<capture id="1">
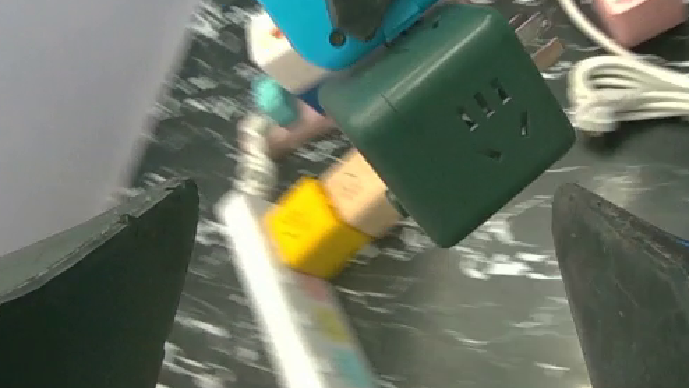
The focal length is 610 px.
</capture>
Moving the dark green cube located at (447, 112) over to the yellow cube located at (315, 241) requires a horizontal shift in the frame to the left.
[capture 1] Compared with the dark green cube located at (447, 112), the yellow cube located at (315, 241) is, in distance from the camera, farther.
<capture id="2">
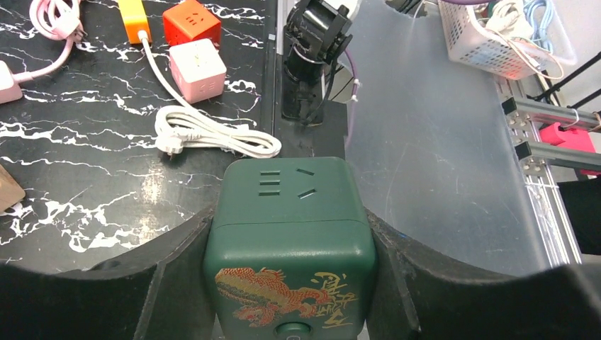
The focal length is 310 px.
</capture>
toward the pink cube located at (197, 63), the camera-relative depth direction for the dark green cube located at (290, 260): farther
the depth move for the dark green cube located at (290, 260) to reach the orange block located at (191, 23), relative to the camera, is farther
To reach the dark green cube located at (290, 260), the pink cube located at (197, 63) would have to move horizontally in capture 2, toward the right.
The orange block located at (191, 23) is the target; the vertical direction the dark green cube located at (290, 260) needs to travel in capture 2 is up.
